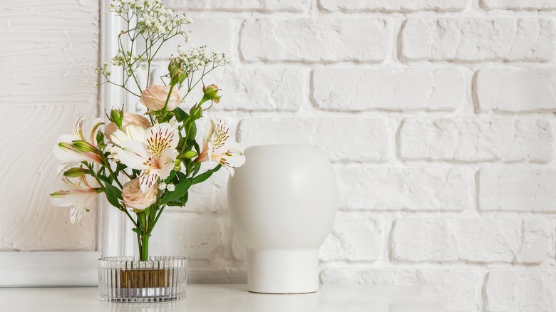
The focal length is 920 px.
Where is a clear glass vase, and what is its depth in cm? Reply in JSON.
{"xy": [142, 278], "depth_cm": 106.7}
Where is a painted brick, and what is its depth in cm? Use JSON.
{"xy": [472, 241], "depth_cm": 126.4}
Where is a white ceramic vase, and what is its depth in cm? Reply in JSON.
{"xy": [283, 214], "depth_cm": 109.1}
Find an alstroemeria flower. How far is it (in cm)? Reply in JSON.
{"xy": [147, 151], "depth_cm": 103.0}
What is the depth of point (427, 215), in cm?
127.1
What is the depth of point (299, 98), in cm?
128.4
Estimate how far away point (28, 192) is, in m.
1.235
